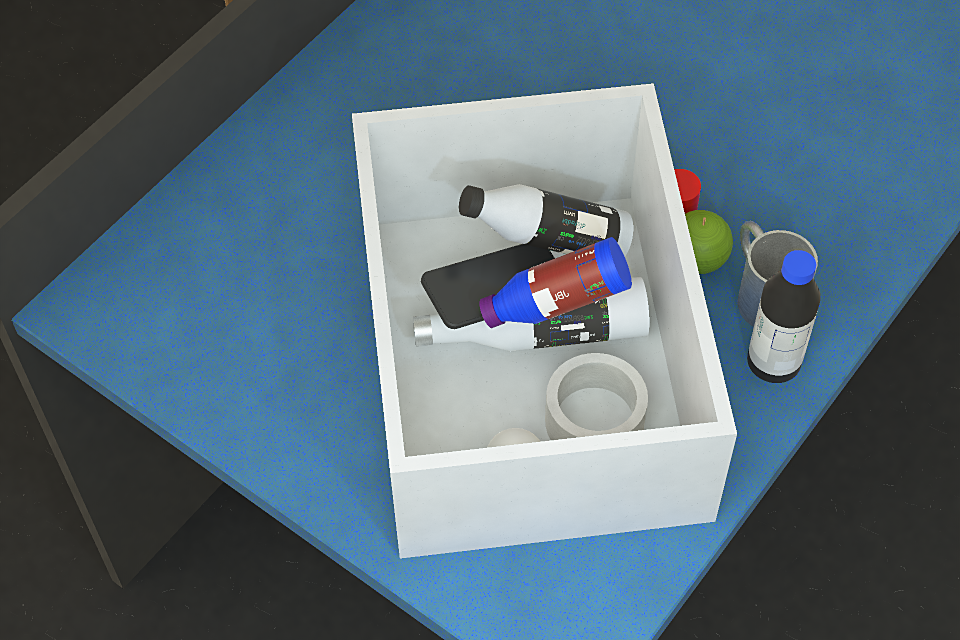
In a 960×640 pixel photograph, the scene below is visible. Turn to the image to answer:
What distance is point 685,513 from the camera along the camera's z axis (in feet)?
5.12

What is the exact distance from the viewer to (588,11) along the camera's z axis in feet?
6.37

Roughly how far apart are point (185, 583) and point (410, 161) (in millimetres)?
837

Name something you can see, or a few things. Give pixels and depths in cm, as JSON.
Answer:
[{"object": "bottle", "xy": [560, 285], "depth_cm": 154.2}]

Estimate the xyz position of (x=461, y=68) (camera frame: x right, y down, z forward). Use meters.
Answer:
(-0.021, -0.285, 1.894)

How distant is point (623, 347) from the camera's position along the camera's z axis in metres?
1.69

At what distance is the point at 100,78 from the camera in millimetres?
2754

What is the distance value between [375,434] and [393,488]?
196 mm

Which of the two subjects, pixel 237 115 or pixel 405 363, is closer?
pixel 405 363

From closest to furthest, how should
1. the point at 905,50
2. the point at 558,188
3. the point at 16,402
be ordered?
the point at 558,188 → the point at 905,50 → the point at 16,402

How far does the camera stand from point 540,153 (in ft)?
5.59

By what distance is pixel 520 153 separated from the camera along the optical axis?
170.1 cm

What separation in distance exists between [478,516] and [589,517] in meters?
0.11

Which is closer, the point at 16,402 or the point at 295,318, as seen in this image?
the point at 295,318

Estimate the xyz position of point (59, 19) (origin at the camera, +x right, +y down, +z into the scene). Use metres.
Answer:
(-0.711, -0.508, 2.826)

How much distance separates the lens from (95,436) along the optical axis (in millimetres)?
1981

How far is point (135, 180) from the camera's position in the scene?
5.805ft

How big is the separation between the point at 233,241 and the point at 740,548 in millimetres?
896
